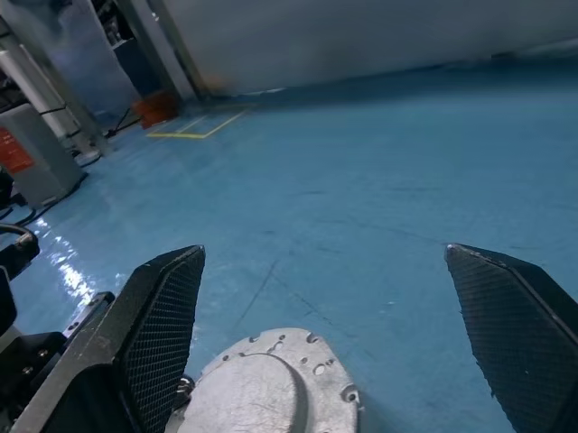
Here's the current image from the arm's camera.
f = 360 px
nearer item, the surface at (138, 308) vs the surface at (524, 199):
surface at (138, 308)
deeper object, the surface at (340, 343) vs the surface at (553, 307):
surface at (340, 343)
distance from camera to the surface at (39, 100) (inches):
32
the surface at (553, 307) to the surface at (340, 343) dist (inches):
6
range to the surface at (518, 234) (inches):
9
